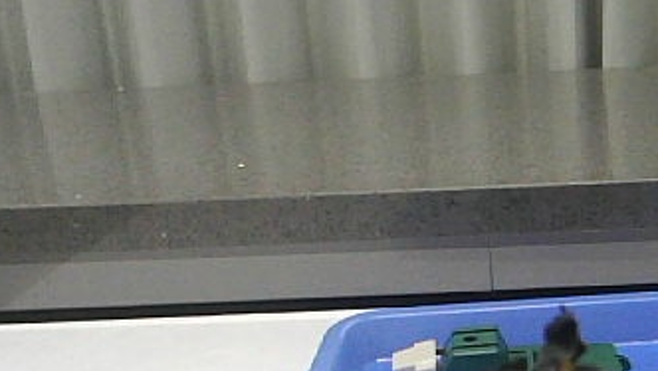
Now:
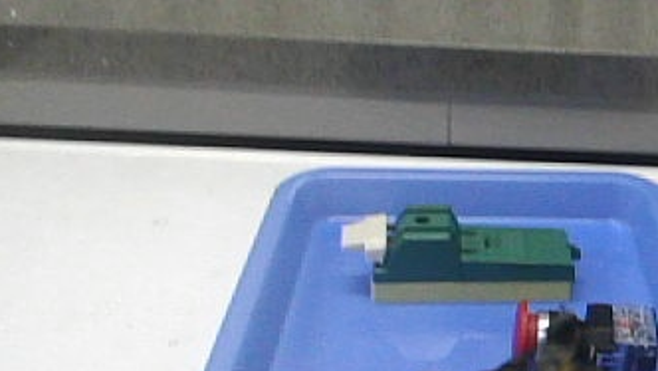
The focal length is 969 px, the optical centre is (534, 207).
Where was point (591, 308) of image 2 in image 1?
out of view
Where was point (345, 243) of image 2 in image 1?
[396, 367]
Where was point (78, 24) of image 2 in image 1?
[138, 202]
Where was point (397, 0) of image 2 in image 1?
[434, 160]
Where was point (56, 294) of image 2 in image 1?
out of view
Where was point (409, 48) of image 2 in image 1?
[448, 194]
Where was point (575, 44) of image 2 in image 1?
[606, 177]
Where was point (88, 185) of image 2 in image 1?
[145, 351]
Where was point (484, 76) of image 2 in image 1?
[521, 215]
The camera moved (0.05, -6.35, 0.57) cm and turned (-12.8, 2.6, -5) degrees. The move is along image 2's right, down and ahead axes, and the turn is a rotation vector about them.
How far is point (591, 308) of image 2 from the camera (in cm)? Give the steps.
Same point in image 1: out of view, so can't triangulate
Estimated depth: about 52.7 cm
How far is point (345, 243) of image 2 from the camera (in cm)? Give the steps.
Same point in image 1: (396, 367)
Lens distortion: small
Without the rotation = (396, 367) rotated by (12.8, -2.6, 5) degrees = (348, 135)
Shift in y = 135 - 243 = -108 px
Pixels from centre = 135 - 207 = -72 px
Depth = (focal length * move down - pixels from centre * move ahead) / shift = (969 * (-6.35) - (-72) * 0.57) / (-108) = (-6153.15 - (-41.04)) / (-108) = -6112.11 / (-108) = 56.6 cm
